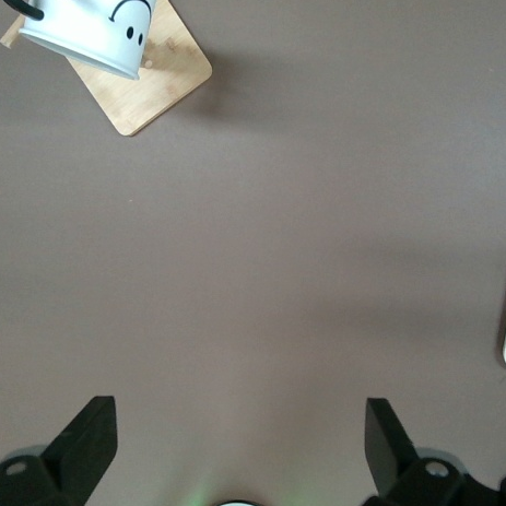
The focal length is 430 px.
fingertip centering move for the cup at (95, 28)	left: 123 millimeters / up: 226 millimeters
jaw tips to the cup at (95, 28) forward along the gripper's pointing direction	180 millimeters
